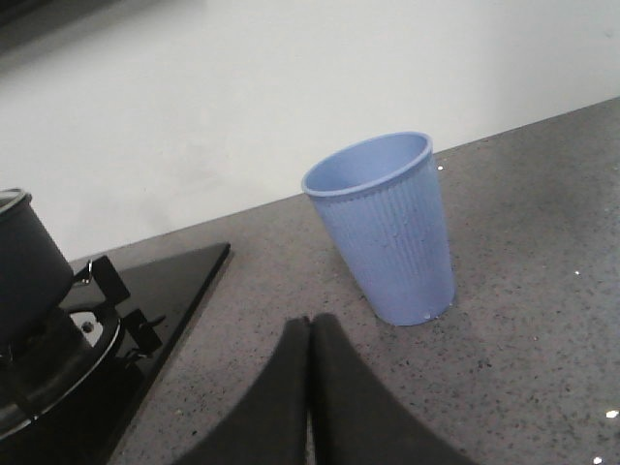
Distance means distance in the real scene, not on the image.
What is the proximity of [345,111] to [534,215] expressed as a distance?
26.6cm

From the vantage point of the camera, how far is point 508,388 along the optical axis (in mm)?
237

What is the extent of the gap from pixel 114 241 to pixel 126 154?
0.140 meters

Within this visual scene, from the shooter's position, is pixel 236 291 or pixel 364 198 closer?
pixel 364 198

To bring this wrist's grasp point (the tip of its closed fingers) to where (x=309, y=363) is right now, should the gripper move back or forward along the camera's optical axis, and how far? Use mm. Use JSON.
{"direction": "back", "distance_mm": 28}

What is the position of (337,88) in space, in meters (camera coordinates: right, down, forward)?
(0.028, -0.154, 0.548)

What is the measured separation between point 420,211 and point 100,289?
0.359 meters

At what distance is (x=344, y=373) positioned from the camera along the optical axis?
8.5cm

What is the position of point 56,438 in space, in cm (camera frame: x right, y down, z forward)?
(-17.3, 14.5, 32.1)

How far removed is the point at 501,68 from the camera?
515 mm

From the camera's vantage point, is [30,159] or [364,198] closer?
[364,198]

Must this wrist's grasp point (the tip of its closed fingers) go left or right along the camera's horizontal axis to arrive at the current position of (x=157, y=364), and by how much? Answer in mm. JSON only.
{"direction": "left", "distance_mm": 119}

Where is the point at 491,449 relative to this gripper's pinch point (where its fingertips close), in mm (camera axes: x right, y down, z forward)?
(78, 69, 96)

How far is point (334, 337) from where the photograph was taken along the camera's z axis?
99mm

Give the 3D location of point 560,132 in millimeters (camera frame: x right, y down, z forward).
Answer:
(245, -90, 476)

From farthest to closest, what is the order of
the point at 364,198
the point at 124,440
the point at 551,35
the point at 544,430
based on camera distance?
the point at 551,35 > the point at 124,440 > the point at 364,198 > the point at 544,430

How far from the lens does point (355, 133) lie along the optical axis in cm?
57.0

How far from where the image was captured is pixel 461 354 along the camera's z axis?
0.267 metres

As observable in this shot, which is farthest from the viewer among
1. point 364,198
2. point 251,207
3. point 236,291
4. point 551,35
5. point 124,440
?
point 251,207

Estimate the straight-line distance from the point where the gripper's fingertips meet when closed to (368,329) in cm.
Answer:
20.4

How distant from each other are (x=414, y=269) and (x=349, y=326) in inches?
2.85

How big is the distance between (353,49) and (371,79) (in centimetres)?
3.9

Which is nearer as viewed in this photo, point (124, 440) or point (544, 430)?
point (544, 430)

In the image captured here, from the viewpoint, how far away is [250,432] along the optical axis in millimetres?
67

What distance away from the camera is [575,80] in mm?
511

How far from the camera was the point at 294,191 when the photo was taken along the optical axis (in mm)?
614

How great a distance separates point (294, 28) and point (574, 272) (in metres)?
0.383
